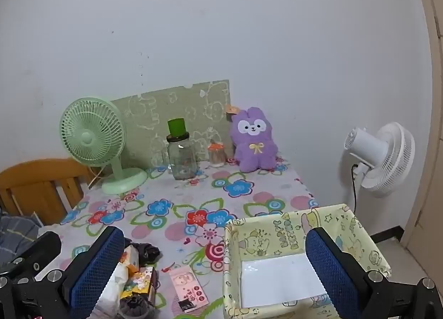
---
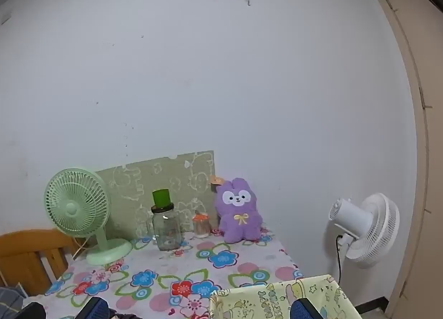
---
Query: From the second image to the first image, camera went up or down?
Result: down
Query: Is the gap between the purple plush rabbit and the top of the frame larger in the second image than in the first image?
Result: yes
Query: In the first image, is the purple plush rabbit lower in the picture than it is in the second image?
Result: no
